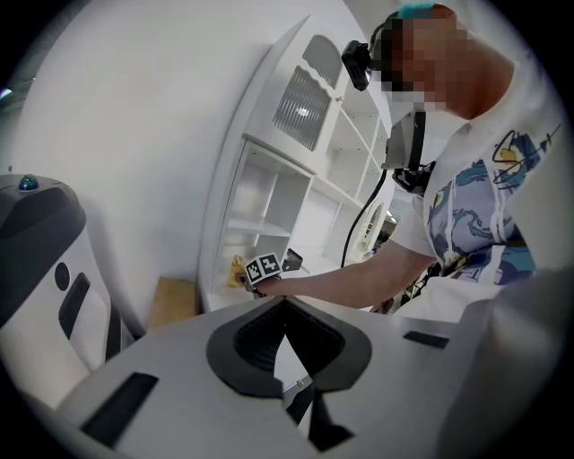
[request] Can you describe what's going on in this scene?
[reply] A person with a blurred-out face leans in from the right, wearing a head-mounted device and reaching an arm across the view. A black-and-white patterned marker is attached near their hand, with pale furniture and a wall behind. Grey and black equipment fills the foreground and the left side, all seen through a wide fisheye lens.
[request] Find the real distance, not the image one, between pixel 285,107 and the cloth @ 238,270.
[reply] 55.6 centimeters
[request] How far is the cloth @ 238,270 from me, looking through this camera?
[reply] 47.4 centimeters
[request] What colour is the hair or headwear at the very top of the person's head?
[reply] Teal
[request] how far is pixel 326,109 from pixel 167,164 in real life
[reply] 60.5 centimeters
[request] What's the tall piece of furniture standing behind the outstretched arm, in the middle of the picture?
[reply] A cabinet with open shelves
